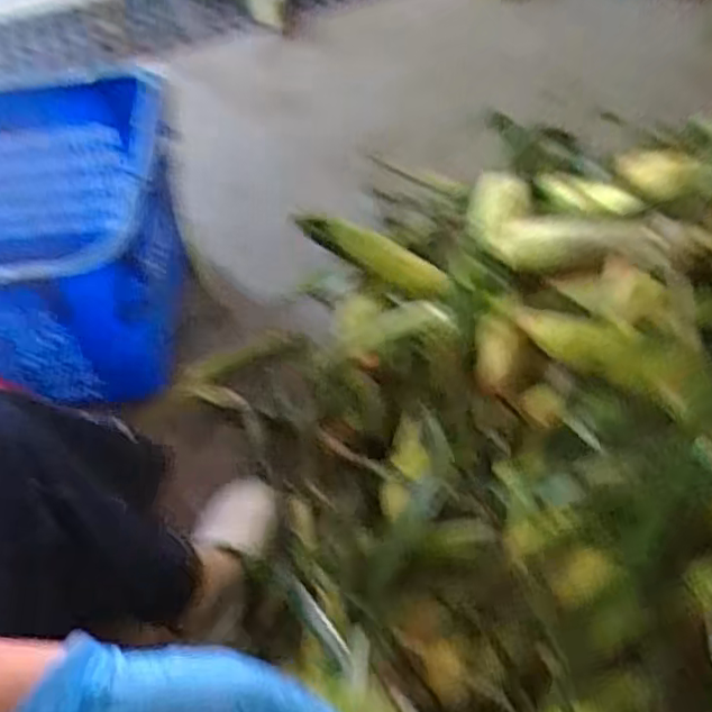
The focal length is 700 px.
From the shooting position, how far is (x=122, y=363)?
90.6 cm

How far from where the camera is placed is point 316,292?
3.513 feet

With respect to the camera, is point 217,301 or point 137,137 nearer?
point 137,137

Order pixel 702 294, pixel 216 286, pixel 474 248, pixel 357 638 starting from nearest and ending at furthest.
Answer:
pixel 357 638, pixel 702 294, pixel 474 248, pixel 216 286

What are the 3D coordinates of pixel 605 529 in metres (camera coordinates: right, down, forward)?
(0.241, 0.167, 0.677)

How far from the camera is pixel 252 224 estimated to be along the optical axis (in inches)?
46.82

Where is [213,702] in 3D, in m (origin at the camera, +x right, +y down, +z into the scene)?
(-0.061, 0.148, 0.301)

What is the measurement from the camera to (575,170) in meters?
1.098

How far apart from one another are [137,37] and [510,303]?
1.313 metres

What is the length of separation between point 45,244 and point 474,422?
76.1cm

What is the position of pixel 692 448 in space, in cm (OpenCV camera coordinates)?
(31.8, 8.8, 66.6)

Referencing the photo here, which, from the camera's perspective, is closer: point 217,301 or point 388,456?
point 388,456

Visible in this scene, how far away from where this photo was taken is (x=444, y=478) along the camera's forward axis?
30.20 inches

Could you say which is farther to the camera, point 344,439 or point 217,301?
point 217,301

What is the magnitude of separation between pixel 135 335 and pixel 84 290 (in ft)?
0.310

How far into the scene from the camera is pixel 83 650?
1.026ft

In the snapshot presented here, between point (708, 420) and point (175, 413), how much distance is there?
0.639 metres

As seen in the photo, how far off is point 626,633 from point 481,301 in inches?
14.91

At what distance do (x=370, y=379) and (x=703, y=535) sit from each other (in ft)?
1.340

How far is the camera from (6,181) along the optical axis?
1.104 m

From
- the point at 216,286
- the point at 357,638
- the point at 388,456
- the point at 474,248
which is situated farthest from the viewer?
the point at 216,286

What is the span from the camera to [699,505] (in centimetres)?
67.0

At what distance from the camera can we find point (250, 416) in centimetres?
91.4
